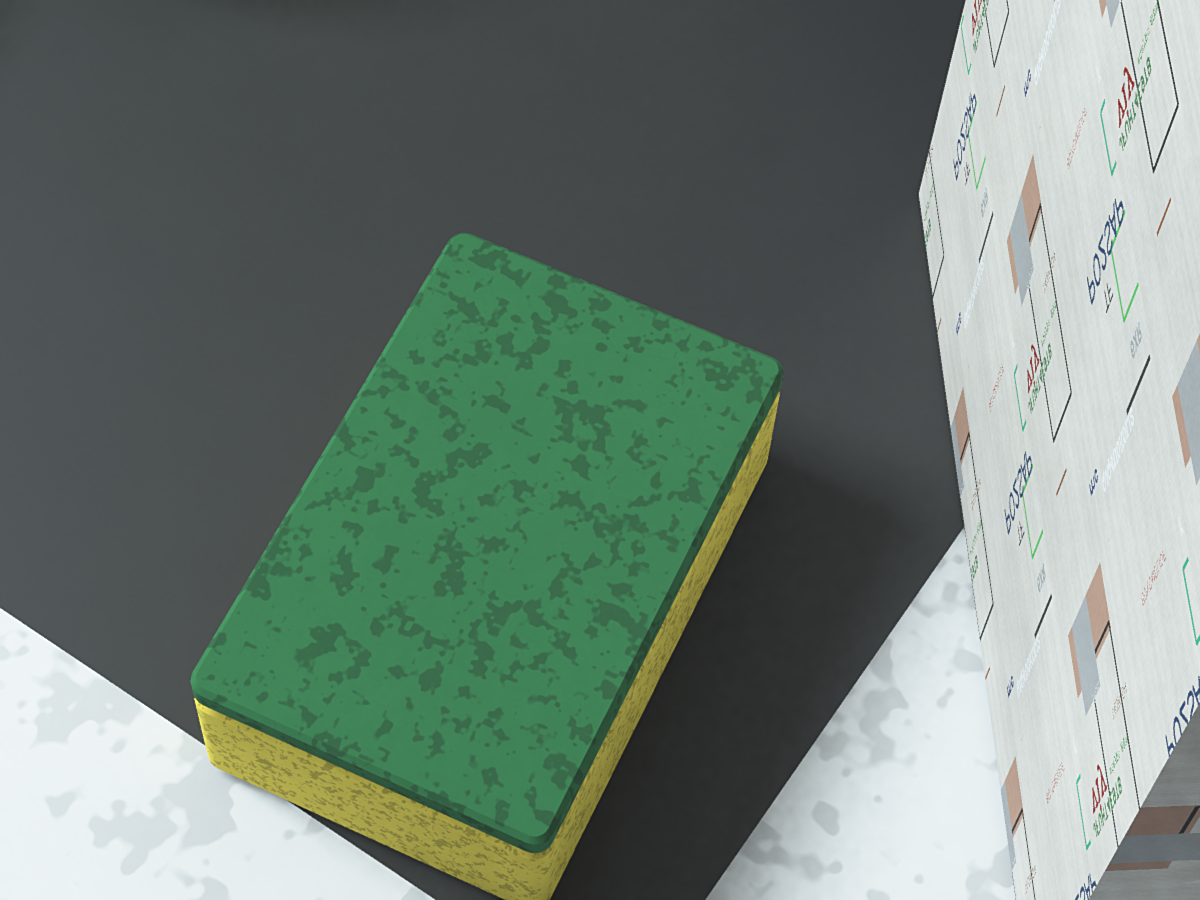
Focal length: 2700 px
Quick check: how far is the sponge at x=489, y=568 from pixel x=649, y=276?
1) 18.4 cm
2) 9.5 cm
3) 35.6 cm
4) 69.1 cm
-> 2
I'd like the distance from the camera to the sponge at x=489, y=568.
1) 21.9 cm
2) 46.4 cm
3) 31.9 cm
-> 2
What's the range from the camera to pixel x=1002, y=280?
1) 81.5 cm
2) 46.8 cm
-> 2
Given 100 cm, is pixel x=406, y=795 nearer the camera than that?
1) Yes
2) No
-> 1
